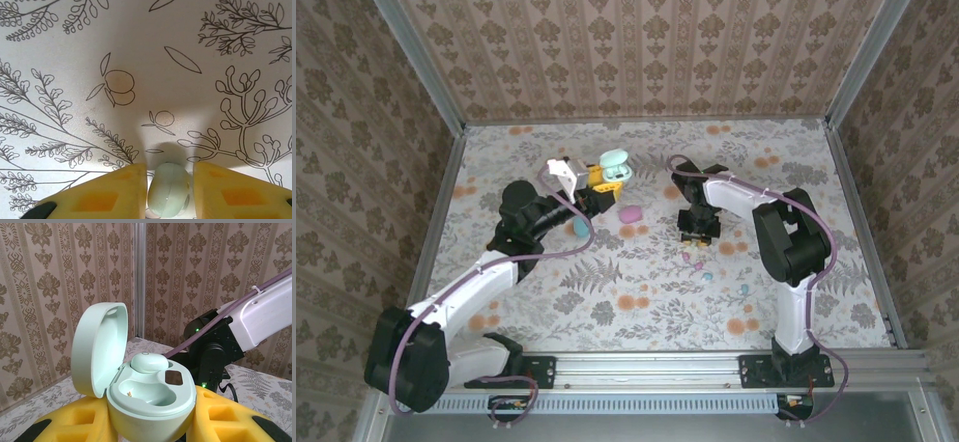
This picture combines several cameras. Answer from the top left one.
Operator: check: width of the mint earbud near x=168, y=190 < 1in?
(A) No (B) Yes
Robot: (B)
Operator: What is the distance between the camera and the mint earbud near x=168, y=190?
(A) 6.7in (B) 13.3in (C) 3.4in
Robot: (C)
